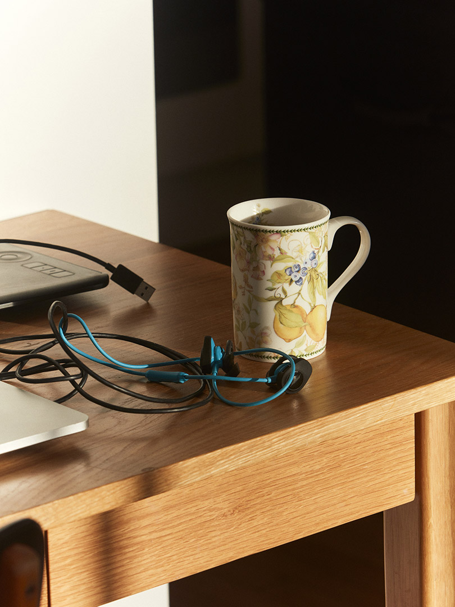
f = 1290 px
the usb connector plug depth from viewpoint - 1027mm.
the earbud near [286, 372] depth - 823mm.
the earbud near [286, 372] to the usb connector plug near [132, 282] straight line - 242mm.
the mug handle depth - 909mm.
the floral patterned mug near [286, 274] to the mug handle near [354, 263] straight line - 78mm.
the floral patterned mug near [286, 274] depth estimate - 851mm.
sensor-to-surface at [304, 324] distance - 865mm.
